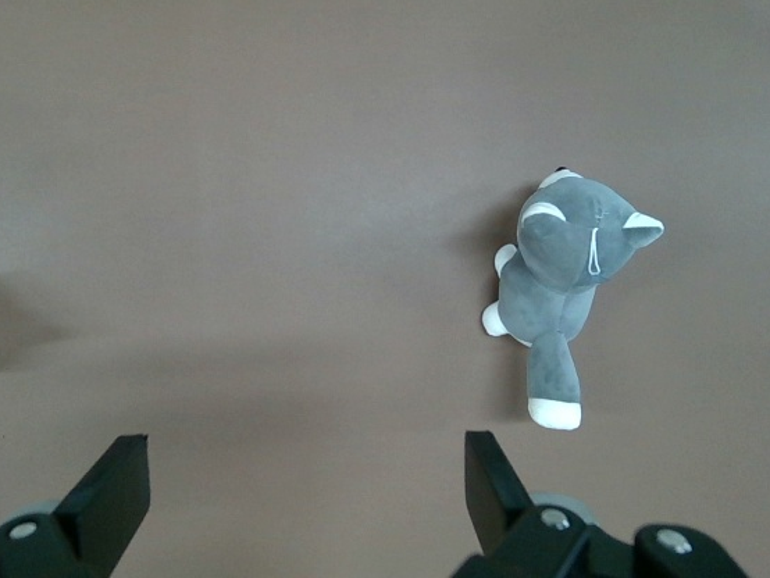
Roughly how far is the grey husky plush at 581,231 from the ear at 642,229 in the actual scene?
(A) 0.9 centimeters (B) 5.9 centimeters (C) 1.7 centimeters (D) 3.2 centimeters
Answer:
B
